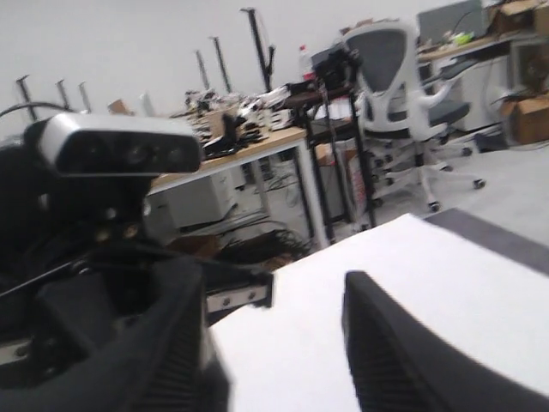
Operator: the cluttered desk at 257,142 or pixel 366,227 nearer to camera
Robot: The cluttered desk at 257,142.
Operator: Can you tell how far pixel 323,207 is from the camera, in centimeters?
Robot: 212.7 cm.
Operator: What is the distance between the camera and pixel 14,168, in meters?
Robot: 0.218 m.
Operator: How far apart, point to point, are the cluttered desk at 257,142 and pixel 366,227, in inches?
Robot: 35.0 in.
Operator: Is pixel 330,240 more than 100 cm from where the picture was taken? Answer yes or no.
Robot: Yes.
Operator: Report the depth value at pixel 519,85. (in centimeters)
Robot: 323.1 cm.
